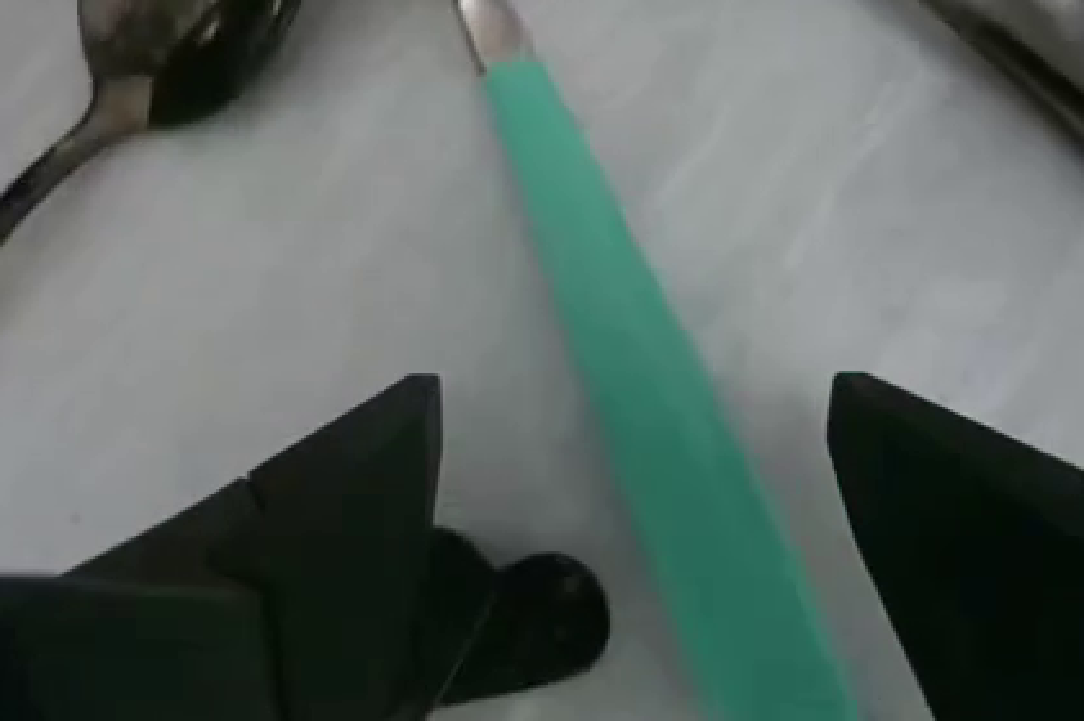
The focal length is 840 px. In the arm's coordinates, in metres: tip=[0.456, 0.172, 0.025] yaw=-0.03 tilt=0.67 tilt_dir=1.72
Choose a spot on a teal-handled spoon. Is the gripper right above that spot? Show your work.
Teal-handled spoon: pixel (601, 320)
Spot straight below the gripper: (636, 415)
Gap right in the image ≈ -0.004 m
Gap up in the image ≈ 0.015 m
Image right, in the arm's axes = (cos(yaw), sin(yaw)) = (cos(-0.03), sin(-0.03)) = (1.000, -0.030)
Image up, in the arm's axes = (-sin(yaw), cos(yaw)) = (0.030, 1.000)
Move = gap right * image right + gap up * image up = -0.004 * (1.000, -0.030) + 0.015 * (0.030, 1.000) = (-0.004, 0.015) m
New position = tip + move = (0.456, 0.172) + (-0.004, 0.015) = (0.452, 0.187) m
Distance to move = sqrt((-0.004)^2 + 0.015^2) = 0.016 m
Lined up (within 0.02 m)? 0.016 < 0.02, so yes
